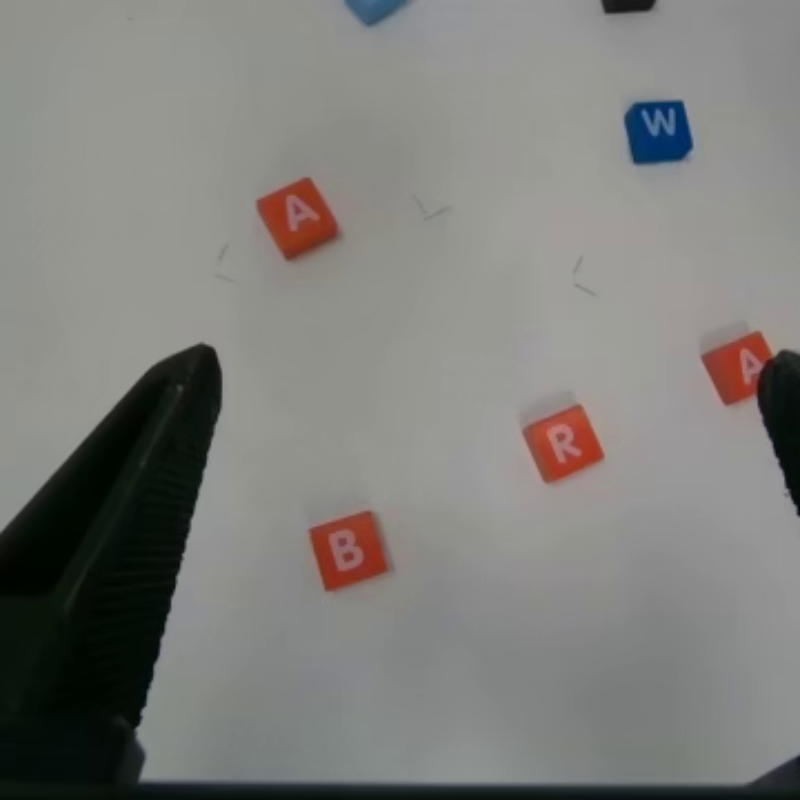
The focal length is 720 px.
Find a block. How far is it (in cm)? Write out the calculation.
Pixel: (301, 223)
Edges: (284, 189), (313, 247)
Span in pixels = sqrt((313 - 284)^2 + (247 - 189)^2) = 65 px
Real span ≈ 3.1 cm
Distance from the camera = focal length * real span / span in pixels = 720 * 3.1 / 65 = 34.3 cm
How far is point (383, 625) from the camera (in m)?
0.34
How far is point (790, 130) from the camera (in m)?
0.42
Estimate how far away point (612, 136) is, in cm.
40.3
